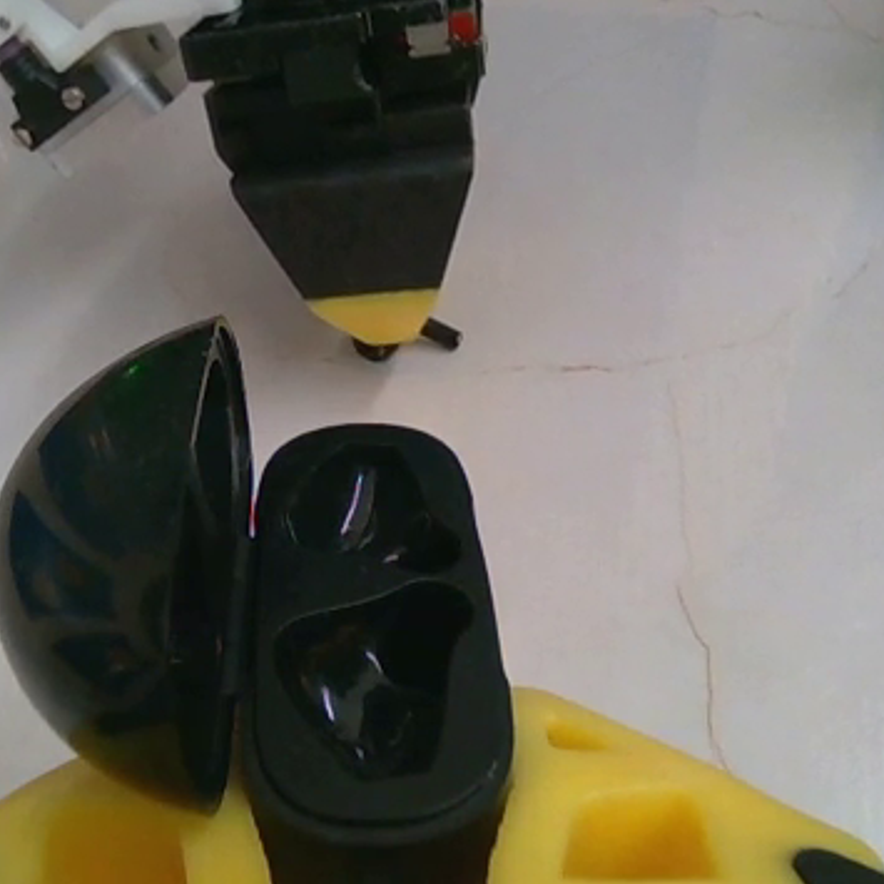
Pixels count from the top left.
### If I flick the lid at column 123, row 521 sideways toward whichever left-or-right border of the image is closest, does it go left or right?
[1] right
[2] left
[2]

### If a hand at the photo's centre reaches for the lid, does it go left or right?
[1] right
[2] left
[2]

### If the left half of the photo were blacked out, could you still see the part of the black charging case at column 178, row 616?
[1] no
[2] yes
[1]

